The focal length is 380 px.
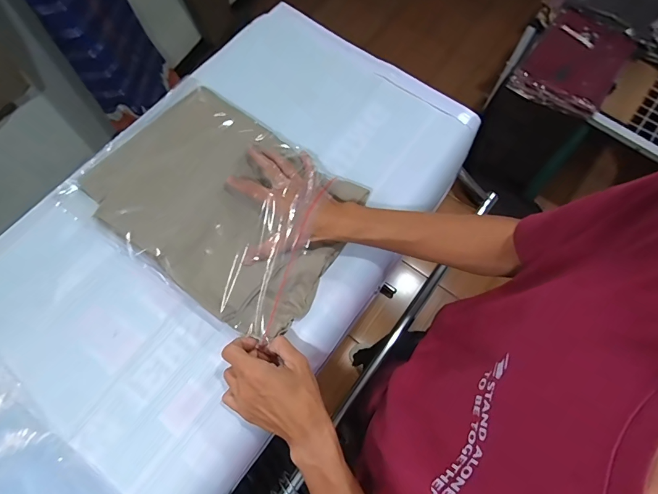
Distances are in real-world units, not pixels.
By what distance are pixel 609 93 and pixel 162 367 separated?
1.53 meters

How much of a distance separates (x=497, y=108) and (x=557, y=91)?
34.4 cm

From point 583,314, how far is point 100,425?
520mm

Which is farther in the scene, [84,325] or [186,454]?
[84,325]

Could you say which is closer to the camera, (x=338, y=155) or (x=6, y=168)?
(x=338, y=155)

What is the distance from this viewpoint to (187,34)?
1804 millimetres

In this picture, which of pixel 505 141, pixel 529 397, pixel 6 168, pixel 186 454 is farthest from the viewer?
pixel 505 141

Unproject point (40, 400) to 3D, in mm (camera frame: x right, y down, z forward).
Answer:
(-357, 190, 468)

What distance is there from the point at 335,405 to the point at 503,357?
118.5 cm

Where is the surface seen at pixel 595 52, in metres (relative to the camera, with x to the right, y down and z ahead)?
(0.913, -0.667, 1.296)

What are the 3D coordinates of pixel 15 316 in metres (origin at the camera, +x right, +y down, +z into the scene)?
(-0.414, 0.092, 0.500)

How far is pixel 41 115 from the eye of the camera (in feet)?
4.58

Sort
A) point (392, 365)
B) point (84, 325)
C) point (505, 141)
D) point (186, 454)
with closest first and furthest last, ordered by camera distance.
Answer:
point (186, 454) < point (84, 325) < point (392, 365) < point (505, 141)

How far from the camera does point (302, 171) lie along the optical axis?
0.56 meters

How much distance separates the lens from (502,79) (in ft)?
4.47

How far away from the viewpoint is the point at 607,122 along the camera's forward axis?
124.2 centimetres

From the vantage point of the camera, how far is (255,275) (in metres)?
0.51

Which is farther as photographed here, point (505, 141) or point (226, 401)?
point (505, 141)

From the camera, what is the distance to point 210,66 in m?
0.63

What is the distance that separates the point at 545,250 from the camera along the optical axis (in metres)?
0.35

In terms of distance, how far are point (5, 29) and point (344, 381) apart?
163.0cm

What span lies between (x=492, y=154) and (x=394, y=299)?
830mm

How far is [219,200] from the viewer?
1.845 ft
